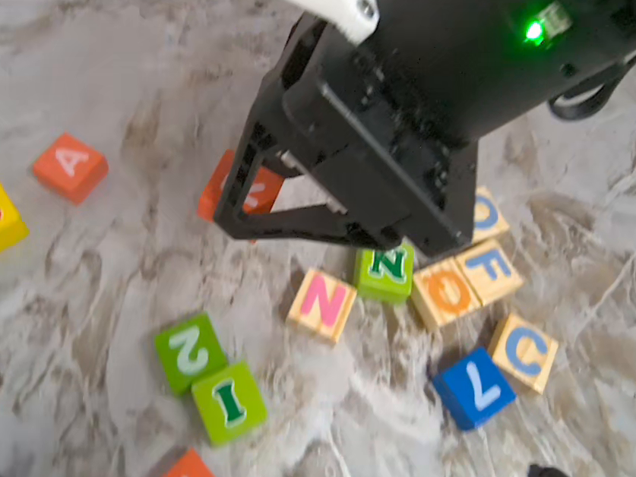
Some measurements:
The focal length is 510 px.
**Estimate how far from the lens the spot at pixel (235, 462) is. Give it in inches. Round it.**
10

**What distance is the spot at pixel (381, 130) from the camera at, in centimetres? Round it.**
13

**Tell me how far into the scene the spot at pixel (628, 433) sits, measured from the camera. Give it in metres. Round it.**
0.30

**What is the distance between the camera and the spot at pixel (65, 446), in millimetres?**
240

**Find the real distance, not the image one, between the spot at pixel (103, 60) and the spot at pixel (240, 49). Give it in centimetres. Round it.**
10

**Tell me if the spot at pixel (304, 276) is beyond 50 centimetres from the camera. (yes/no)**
no

